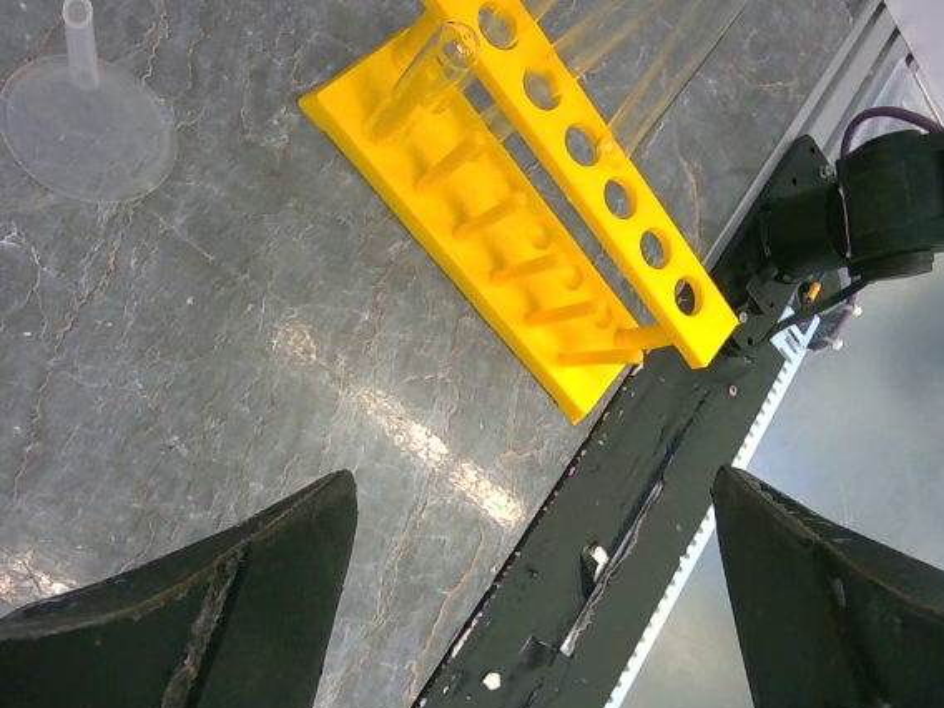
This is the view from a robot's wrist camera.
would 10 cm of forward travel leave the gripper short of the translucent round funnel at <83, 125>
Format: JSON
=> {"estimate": true}
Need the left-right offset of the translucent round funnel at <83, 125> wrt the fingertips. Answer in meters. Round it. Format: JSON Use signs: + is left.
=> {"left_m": 0.20}
